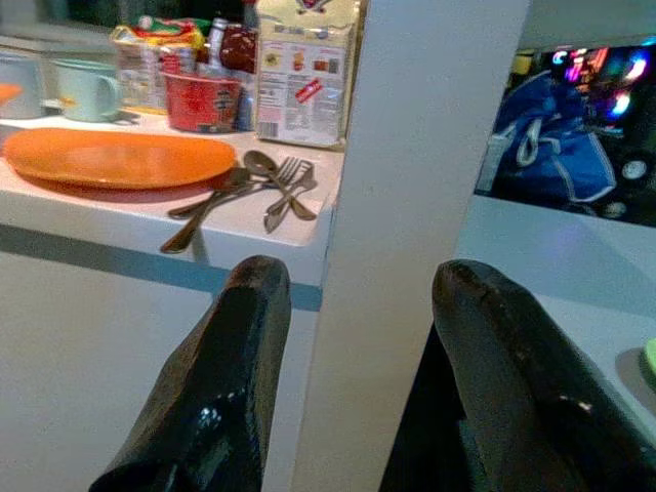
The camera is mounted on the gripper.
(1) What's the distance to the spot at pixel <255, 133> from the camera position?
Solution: 645 mm
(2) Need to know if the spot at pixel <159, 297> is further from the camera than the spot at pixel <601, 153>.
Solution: no
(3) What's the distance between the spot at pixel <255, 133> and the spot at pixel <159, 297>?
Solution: 339 mm
